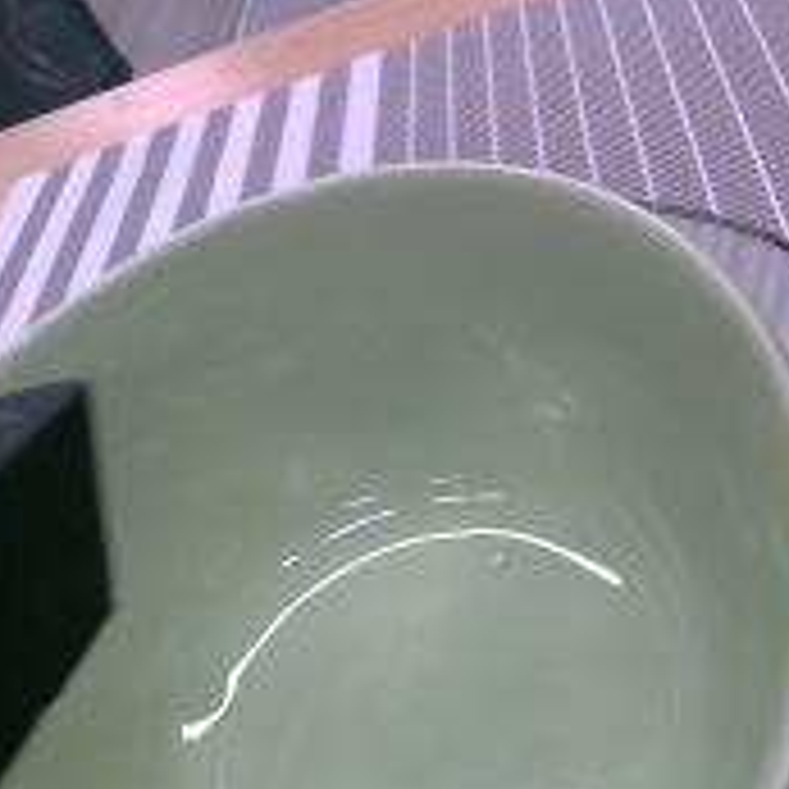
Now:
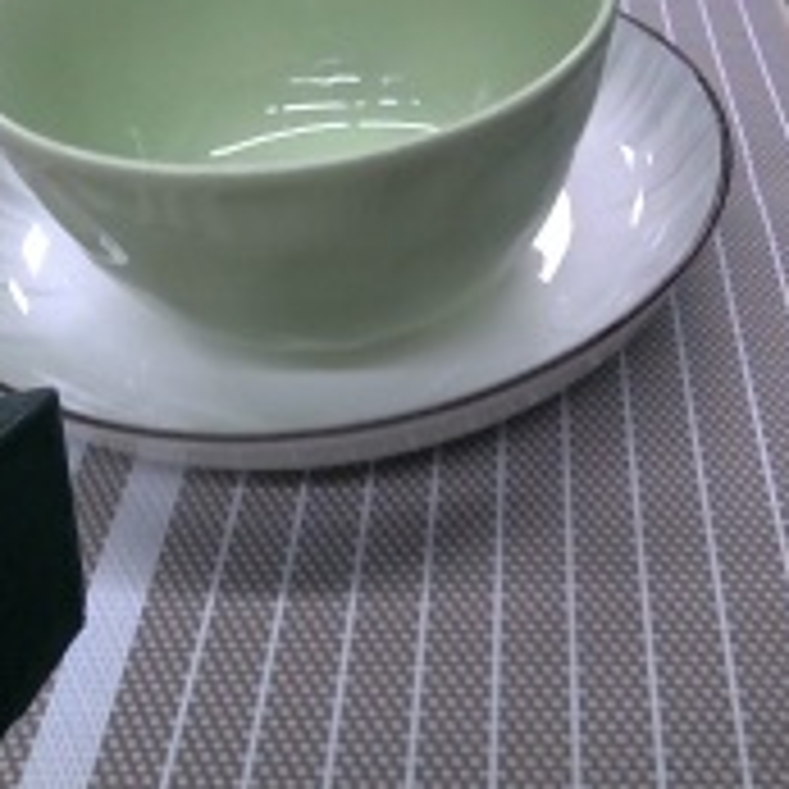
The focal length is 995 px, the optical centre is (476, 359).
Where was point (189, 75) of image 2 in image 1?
[168, 529]
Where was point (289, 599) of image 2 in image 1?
out of view
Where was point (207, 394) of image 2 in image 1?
out of view
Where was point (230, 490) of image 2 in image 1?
out of view
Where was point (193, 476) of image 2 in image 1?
out of view
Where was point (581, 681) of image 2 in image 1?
out of view
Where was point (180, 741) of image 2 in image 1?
out of view
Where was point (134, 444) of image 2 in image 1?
out of view
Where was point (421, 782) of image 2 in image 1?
out of view
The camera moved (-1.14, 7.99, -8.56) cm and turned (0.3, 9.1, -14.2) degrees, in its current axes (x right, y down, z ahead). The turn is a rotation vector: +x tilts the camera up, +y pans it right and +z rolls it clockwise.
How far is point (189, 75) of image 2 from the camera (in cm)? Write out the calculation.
Match in image 1: (168, 529)
Lens distortion: small
Corrected for the turn = (168, 529) rotated by (-0.3, -9.1, 14.2) degrees = (-51, 439)
Shift in y = 439 - 75 = 364 px
Pixels from centre = 439 - 359 = 80 px
Depth = (focal length × move down - pixels from centre × move ahead) / shift = (995 × 7.99 - 80 × (-8.56)) / 364 = (7950.05 - (-684.8)) / 364 = 8634.85 / 364 = 23.7 cm
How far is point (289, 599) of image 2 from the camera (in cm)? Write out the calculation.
Match in image 1: out of view, so can't triangulate
Estimated depth ≈ 17.8 cm
